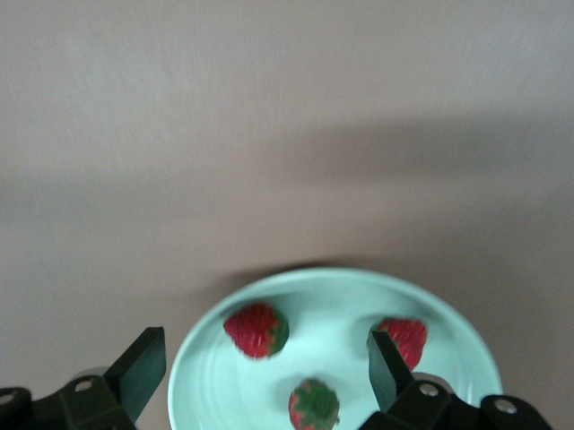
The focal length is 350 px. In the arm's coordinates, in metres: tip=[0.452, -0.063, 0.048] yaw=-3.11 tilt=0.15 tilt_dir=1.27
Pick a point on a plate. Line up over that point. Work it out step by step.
Plate: pixel (221, 390)
Spot straight below the gripper: (276, 303)
Error right in the picture ≈ -0.040 m
Error up in the picture ≈ -0.068 m
Picture right, in the arm's axes = (cos(yaw), sin(yaw)) = (cos(-3.11), sin(-3.11)) = (-1.000, -0.032)
Picture up, in the arm's axes = (-sin(yaw), cos(yaw)) = (0.032, -1.000)
Move = error right × picture right + error up × picture up = -0.040 × (-1.000, -0.032) + (-0.068) × (0.032, -1.000) = (0.038, 0.069) m
Goal = tip + move = (0.452, -0.063) + (0.038, 0.069) = (0.490, 0.006) m
Distance to move = √(0.038² + 0.069²) = 0.079 m
Lined up before the move (within 0.02 m)? 0.079 ≥ 0.02, so no
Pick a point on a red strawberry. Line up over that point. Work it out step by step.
Red strawberry: pixel (257, 329)
Spot straight below the gripper: (276, 303)
Error right in the picture ≈ -0.010 m
Error up in the picture ≈ -0.010 m
Picture right, in the arm's axes = (cos(yaw), sin(yaw)) = (cos(-3.11), sin(-3.11)) = (-1.000, -0.032)
Picture up, in the arm's axes = (-sin(yaw), cos(yaw)) = (0.032, -1.000)
Move = error right × picture right + error up × picture up = -0.010 × (-1.000, -0.032) + (-0.010) × (0.032, -1.000) = (0.010, 0.010) m
Goal = tip + move = (0.452, -0.063) + (0.010, 0.010) = (0.462, -0.053) m
Distance to move = √(0.010² + 0.010²) = 0.014 m
Lined up before the move (within 0.02 m)? 0.014 < 0.02, so yes
